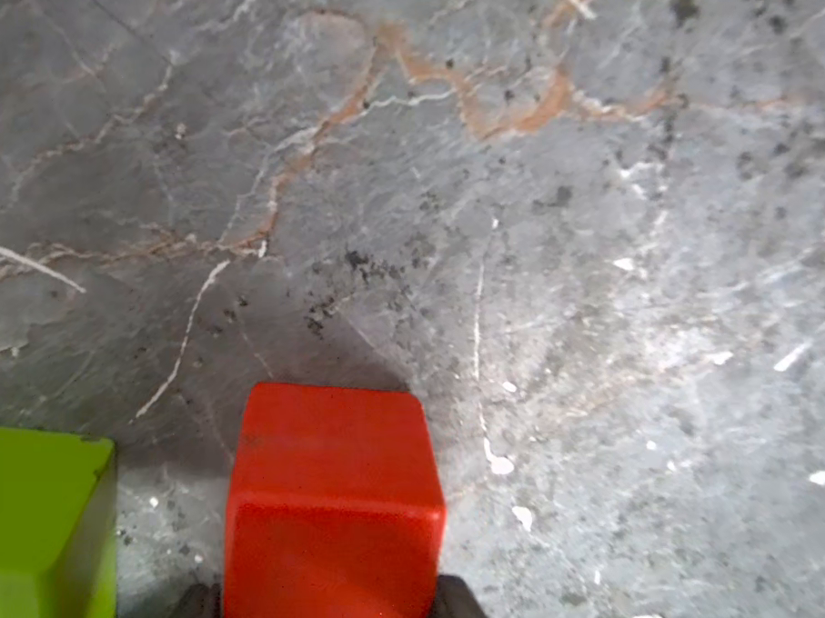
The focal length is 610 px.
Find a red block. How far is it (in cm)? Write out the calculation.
Location: (333, 502)
Endpoints: (223, 599), (426, 614)
Size in pixels = √((426 - 223)² + (614 - 599)²) = 204 px
True size ≈ 2.8 cm
Distance from the camera = focal length × true size / size in pixels = 610 × 2.8 / 204 = 8.4 cm
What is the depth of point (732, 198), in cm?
9.6
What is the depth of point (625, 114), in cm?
9.2
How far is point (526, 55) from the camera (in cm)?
9.0
